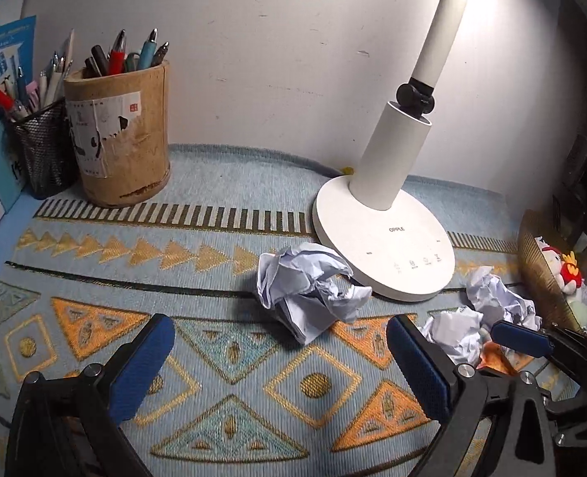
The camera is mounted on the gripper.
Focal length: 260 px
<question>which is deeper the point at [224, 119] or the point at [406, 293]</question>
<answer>point at [224, 119]</answer>
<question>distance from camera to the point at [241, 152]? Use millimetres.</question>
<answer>268</answer>
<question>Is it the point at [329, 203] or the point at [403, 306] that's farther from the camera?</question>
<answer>point at [329, 203]</answer>
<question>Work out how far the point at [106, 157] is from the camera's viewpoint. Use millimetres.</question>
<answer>151</answer>
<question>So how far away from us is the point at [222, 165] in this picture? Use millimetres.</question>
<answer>260</answer>
